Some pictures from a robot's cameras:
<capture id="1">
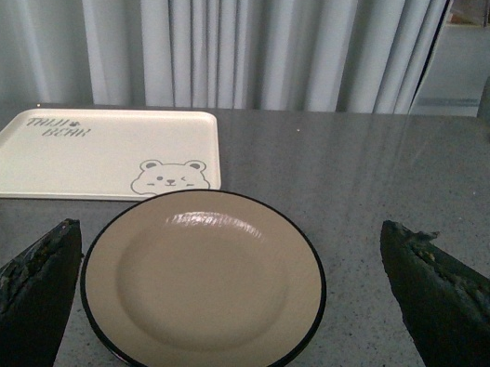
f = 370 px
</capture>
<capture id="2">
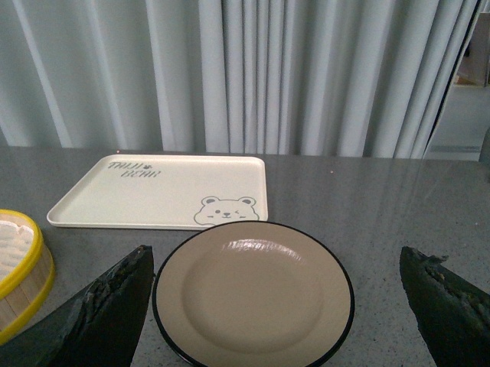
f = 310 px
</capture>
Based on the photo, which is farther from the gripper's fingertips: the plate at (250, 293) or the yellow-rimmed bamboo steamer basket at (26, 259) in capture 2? the yellow-rimmed bamboo steamer basket
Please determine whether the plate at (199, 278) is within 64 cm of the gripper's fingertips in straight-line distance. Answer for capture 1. yes
